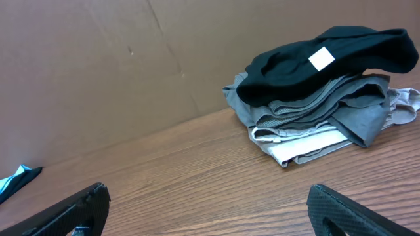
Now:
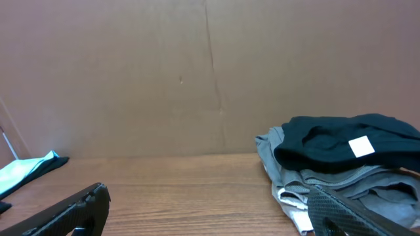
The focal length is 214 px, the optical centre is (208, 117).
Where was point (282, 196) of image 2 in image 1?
[257, 136]
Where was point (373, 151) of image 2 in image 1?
[333, 59]
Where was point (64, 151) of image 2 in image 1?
[35, 161]
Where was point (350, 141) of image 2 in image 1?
[310, 58]
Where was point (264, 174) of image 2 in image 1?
[240, 122]
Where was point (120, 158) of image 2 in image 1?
[95, 151]
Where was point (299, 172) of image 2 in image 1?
[268, 106]
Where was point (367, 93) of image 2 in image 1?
[324, 14]
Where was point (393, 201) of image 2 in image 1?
[362, 106]
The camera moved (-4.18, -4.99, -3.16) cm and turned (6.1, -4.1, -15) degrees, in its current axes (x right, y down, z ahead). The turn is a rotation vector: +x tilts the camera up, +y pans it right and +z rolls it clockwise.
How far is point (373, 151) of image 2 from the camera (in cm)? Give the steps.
Same point in image 1: (333, 59)
Lens distortion: small
Without the rotation = (333, 59) rotated by (-6.1, 4.1, 15) degrees = (361, 118)
Shift in y = 118 - 151 = -33 px
Pixels from centre = 118 - 117 = 1 px
Depth = (focal length * move down - pixels from centre * move ahead) / shift = (214 * (-4.99) - 1 * (-3.16)) / (-33) = (-1067.86 - (-3.16)) / (-33) = -1064.7 / (-33) = 32.3 cm
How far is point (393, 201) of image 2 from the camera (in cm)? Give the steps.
Same point in image 1: (362, 106)
Lens distortion: small
Without the rotation = (362, 106) rotated by (-6.1, 4.1, 15) degrees = (383, 174)
Shift in y = 174 - 201 = -27 px
Pixels from centre = 174 - 117 = 57 px
Depth = (focal length * move down - pixels from centre * move ahead) / shift = (214 * (-4.99) - 57 * (-3.16)) / (-27) = (-1067.86 - (-180.12)) / (-27) = -887.74 / (-27) = 32.9 cm
